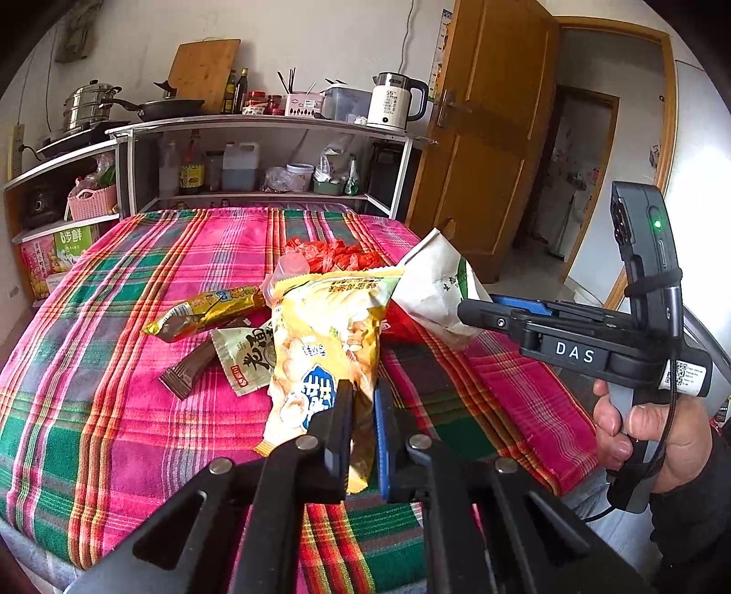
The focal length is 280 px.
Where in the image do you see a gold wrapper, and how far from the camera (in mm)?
[205,312], 200 mm

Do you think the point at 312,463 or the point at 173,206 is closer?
the point at 312,463

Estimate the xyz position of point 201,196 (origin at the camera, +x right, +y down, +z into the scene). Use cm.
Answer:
(-67.8, -49.9, 97.6)

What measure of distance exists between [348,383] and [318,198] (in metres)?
1.256

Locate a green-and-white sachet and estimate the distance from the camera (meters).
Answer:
(247, 355), 0.193 meters

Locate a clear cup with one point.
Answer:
[292, 264]

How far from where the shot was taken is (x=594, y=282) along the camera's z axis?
1.834 metres

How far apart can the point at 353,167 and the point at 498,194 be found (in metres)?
0.773

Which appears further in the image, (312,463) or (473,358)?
(473,358)

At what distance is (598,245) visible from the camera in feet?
5.705

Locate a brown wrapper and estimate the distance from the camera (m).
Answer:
(186, 370), 0.171 m

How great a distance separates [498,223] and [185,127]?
1.583 metres

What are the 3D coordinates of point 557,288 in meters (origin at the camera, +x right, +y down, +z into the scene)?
(1.695, -0.227, 2.007)

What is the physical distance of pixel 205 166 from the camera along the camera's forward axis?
3.093 ft

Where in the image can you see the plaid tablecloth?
[114,320]

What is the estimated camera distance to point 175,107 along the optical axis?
24.11 inches

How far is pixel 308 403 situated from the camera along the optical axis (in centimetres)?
13.1

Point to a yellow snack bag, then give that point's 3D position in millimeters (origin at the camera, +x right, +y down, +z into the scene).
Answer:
(329,320), at (-14, 3, 126)

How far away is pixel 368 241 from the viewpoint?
0.443 metres

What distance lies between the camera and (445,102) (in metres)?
0.880

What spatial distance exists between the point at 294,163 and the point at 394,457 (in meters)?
1.376

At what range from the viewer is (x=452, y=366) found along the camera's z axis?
23.7cm

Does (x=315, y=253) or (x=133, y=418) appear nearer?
(x=133, y=418)
